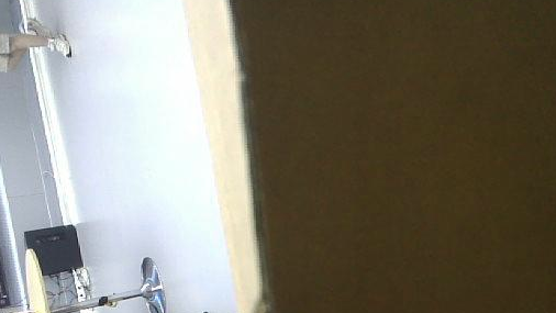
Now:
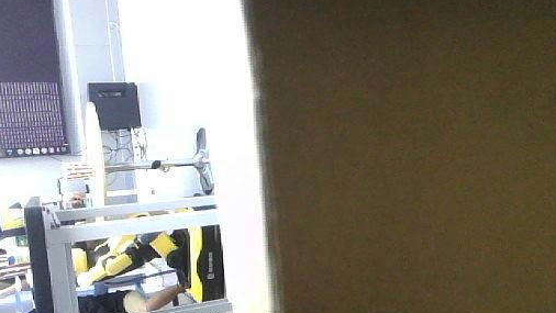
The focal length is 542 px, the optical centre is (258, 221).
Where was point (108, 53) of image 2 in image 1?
[43, 200]
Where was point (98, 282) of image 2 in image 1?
out of view
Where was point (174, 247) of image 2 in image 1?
out of view
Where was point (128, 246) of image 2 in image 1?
out of view
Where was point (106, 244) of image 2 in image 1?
out of view
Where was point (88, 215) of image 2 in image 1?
out of view
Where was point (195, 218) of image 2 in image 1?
out of view
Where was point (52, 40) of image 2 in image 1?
out of view
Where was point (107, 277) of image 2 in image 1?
out of view
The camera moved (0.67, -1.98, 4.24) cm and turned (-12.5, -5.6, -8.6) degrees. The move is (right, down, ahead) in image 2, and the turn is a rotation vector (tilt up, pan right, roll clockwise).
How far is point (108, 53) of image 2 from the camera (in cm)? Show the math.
Match in image 1: (43, 200)
Lens distortion: small
Without the rotation = (43, 200) rotated by (12.5, 5.6, 8.6) degrees = (110, 53)
Disparity in x = 110 - 108 = 2 px, too small to triangulate
Depth ≈ 427.6 cm
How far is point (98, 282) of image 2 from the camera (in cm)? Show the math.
Match in image 1: out of view, so can't triangulate
Depth ≈ 326.9 cm
